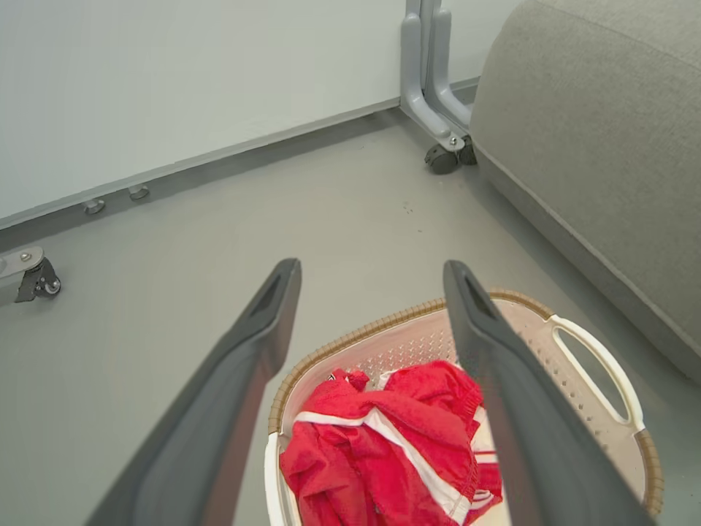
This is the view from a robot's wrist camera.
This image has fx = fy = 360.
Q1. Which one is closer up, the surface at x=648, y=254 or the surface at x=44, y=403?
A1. The surface at x=648, y=254 is nearer the lens.

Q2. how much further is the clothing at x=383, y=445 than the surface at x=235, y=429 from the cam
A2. My estimate is 25.6 centimetres.

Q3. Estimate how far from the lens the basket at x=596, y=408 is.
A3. Its depth is about 32.4 centimetres.

